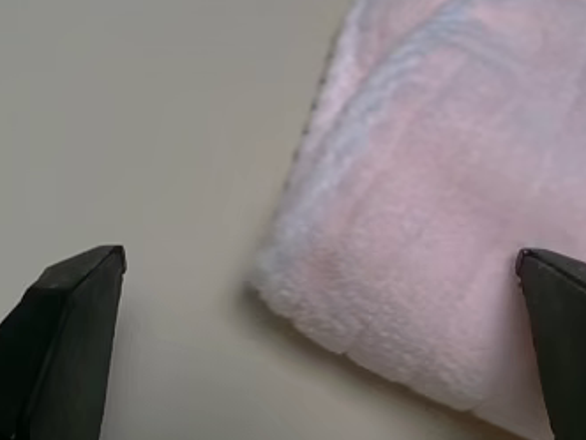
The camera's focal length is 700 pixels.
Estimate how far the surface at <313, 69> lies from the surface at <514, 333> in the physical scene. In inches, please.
around 4.1 inches
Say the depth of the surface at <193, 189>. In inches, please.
around 7.3 inches
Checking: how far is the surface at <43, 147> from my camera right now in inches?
around 7.6 inches
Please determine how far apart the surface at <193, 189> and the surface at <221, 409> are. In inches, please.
around 2.3 inches
